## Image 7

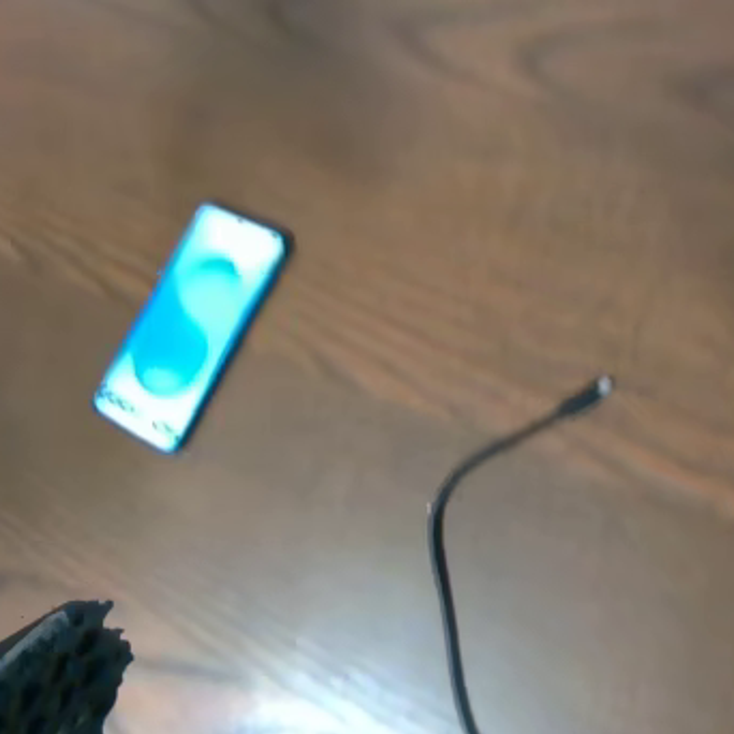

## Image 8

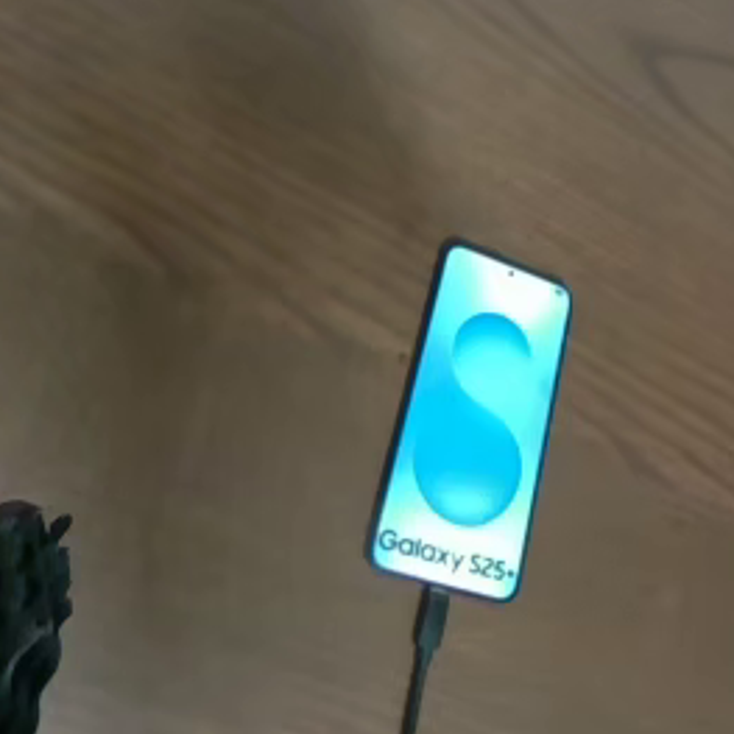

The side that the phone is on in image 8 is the right.
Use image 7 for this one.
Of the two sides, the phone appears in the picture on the left.
